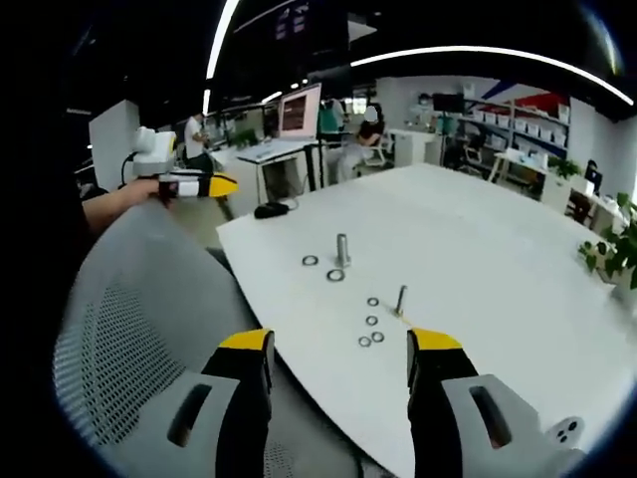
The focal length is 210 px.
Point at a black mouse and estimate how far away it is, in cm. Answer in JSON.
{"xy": [271, 209], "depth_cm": 62.4}
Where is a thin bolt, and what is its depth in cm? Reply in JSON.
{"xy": [343, 258], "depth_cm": 40.5}
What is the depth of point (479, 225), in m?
0.507
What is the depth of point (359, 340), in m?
0.274
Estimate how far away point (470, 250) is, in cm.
41.7
